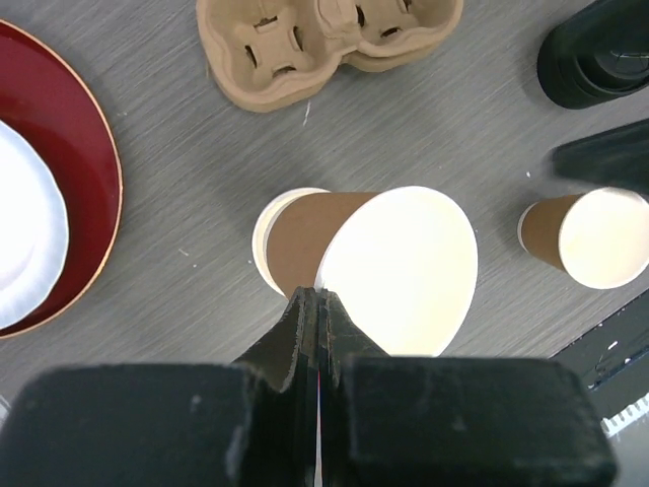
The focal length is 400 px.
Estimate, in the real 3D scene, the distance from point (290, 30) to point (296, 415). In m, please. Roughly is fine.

0.37 meters

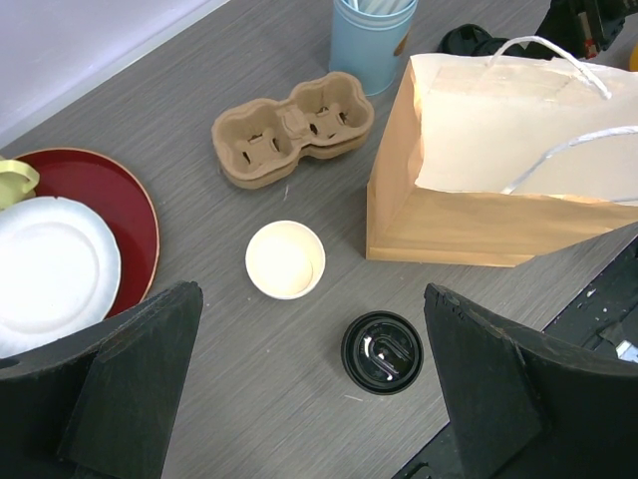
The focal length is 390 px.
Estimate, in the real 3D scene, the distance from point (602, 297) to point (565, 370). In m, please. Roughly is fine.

0.58 meters

